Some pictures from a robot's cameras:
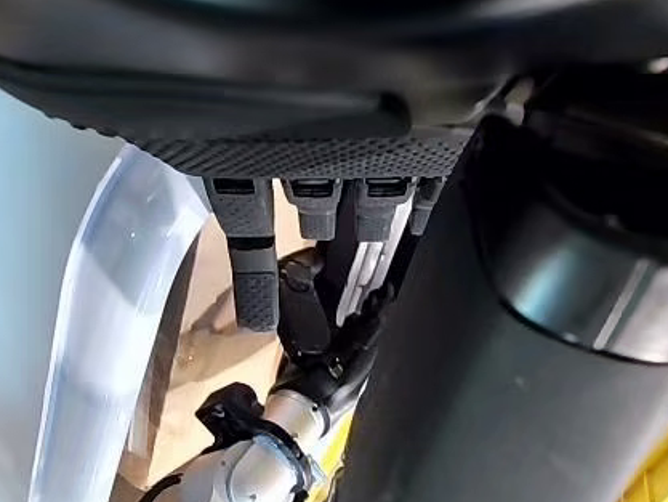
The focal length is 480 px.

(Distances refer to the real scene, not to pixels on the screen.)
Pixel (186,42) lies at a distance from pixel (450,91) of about 3.2 cm.
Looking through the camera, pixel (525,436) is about 5.9 cm away.
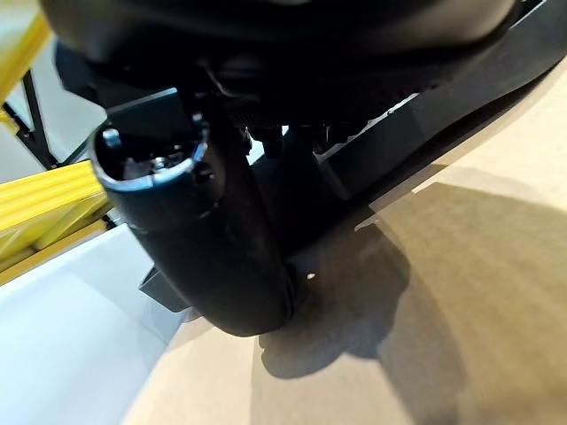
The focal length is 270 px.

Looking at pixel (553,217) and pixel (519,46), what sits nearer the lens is pixel (553,217).
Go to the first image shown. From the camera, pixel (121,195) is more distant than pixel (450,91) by 11.4 cm.
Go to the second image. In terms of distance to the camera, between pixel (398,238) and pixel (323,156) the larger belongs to pixel (323,156).
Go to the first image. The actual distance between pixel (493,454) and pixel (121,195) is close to 15.4 cm.
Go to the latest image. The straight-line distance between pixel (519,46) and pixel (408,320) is 14.0 cm.
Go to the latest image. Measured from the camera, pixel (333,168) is 12.5 cm away.
